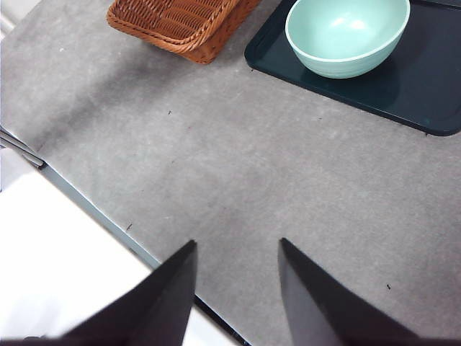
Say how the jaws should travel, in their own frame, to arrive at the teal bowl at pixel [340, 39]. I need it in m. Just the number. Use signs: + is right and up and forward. (0.123, 0.079, 0.312)
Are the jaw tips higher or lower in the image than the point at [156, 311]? Higher.
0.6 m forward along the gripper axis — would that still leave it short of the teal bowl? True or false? False.
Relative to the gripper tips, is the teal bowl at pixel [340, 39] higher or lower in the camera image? Higher.
